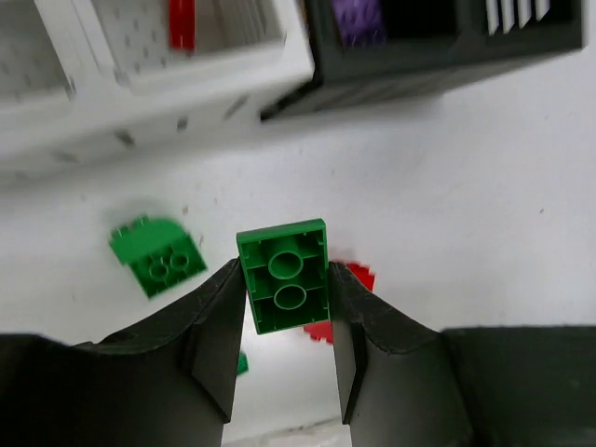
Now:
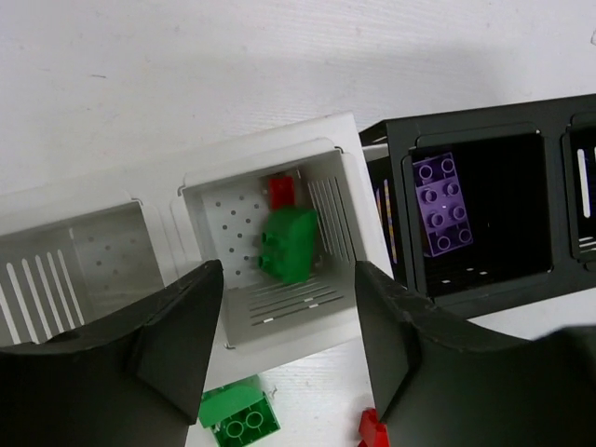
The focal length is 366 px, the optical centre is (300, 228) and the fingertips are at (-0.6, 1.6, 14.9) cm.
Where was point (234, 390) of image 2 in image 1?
[154, 226]
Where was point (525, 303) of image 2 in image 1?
[434, 69]
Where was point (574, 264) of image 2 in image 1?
[477, 35]
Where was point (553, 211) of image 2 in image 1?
out of view
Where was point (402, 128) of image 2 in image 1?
out of view
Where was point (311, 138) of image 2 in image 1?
out of view
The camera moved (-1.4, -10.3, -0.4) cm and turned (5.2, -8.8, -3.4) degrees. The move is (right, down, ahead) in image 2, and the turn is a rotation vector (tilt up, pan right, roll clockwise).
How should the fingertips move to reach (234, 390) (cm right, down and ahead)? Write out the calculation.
Match in image 1: (154, 226)
Lens distortion: small
With the camera's turn undone = (154, 226) rotated by (-5.2, 8.8, 3.4) degrees = (215, 252)
Disparity in y = 252 - 390 = -138 px
Pixels from centre = 252 - 228 = 24 px
Depth = (focal length * move down - pixels from centre * move ahead) / disparity = (366 * (-10.3) - 24 * (-0.4)) / (-138) = (-3769.8 - (-9.6)) / (-138) = -3760.2 / (-138) = 27.2 cm
Right of the camera = (x - centre x) * depth / focal length = (234 - 300) * 27.2 / 366 = -4.9 cm
Down from the camera = (y - centre y) * depth / focal length = (390 - 228) * 27.2 / 366 = 12.0 cm
From the fingertips = (right, down, depth) - fingertips = (-4.9, 12.0, 27.2) - (-0.6, 1.6, 14.9) = (-4.3, 10.4, 12.3) cm
Would the fingertips close on that exact spot? no
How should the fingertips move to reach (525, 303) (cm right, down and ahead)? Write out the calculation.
Match in image 1: (434, 69)
Lens distortion: small
With the camera's turn undone = (434, 69) rotated by (-5.2, 8.8, 3.4) degrees = (505, 107)
Disparity in y = 107 - 303 = -196 px
Pixels from centre = 107 - 228 = -121 px
Depth = (focal length * move down - pixels from centre * move ahead) / disparity = (366 * (-10.3) - (-121) * (-0.4)) / (-196) = (-3769.8 - 48.4) / (-196) = -3818.2 / (-196) = 19.5 cm
Right of the camera: about 12.2 cm
Down from the camera: about 4.0 cm
From the fingertips = (right, down, depth) - fingertips = (12.2, 4.0, 19.5) - (-0.6, 1.6, 14.9) = (12.8, 2.4, 4.6) cm
Would the fingertips close on that exact spot? no
